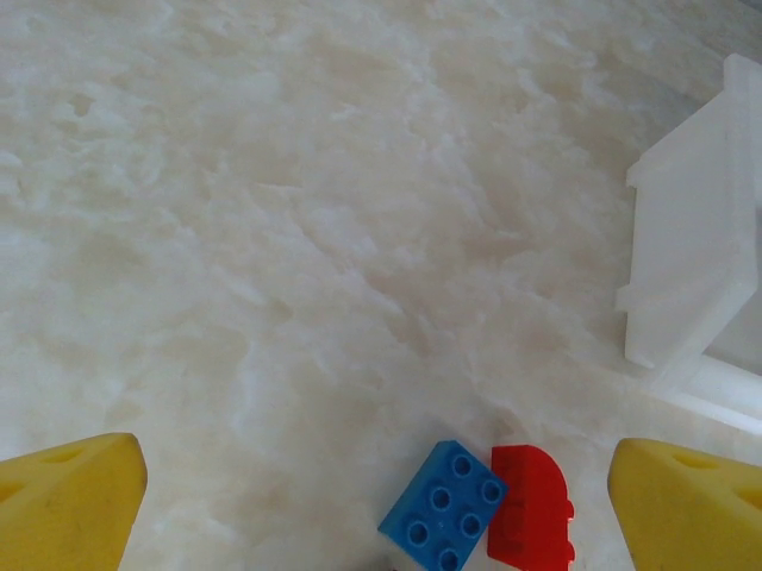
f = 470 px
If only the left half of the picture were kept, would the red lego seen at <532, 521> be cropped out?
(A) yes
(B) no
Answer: A
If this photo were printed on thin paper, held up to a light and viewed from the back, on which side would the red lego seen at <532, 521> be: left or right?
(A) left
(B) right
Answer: A
